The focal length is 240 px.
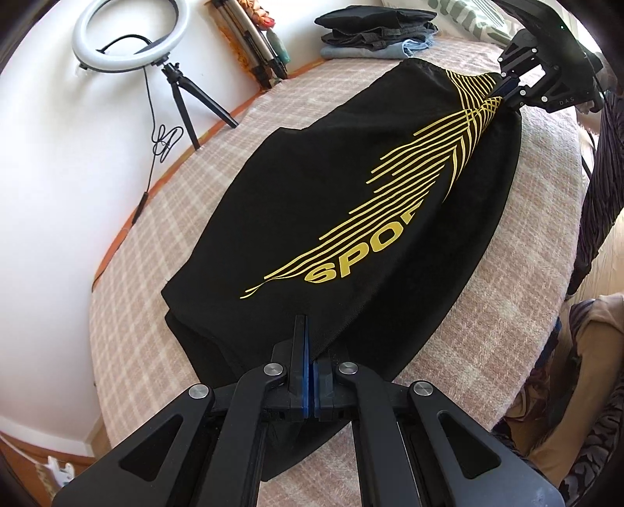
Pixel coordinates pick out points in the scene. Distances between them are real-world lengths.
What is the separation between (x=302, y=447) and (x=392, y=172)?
0.207m

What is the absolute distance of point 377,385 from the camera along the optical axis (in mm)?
68

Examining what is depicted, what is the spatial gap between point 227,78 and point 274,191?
433mm

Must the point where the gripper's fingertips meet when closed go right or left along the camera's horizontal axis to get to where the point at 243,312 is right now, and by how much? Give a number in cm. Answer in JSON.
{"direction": "left", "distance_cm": 4.6}

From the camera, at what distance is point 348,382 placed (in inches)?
2.82

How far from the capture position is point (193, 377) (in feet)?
0.576

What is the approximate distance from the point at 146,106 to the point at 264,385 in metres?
0.551

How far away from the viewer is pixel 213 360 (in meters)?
0.163

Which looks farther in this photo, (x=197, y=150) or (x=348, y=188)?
(x=197, y=150)

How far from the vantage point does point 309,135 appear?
214mm

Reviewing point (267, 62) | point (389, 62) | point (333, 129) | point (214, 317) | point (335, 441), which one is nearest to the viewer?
point (335, 441)

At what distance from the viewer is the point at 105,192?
0.375 m

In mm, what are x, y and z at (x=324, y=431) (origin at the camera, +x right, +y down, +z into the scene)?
(10, 103, 117)

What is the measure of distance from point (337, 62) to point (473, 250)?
1.755ft

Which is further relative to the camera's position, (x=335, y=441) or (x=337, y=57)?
(x=337, y=57)

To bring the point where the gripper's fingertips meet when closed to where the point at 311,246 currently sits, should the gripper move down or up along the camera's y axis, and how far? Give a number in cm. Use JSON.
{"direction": "up", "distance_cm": 4.4}

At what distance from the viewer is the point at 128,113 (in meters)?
0.322

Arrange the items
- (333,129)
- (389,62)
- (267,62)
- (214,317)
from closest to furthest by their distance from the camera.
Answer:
(214,317) → (333,129) → (389,62) → (267,62)

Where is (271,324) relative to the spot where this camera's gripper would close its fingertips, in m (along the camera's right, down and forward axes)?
(-0.023, 0.008, 0.020)

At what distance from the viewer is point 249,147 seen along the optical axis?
313 millimetres

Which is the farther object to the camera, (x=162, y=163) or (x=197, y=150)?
(x=162, y=163)

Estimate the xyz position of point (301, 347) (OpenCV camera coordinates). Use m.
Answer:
(-0.003, 0.035, 0.091)

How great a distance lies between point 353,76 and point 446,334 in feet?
1.414

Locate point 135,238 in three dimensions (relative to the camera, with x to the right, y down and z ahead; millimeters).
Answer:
(-311, -37, 353)

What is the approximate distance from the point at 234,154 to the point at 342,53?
39.5 cm

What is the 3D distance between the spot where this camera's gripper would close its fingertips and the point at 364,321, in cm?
3.5

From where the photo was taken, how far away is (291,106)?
0.343 m
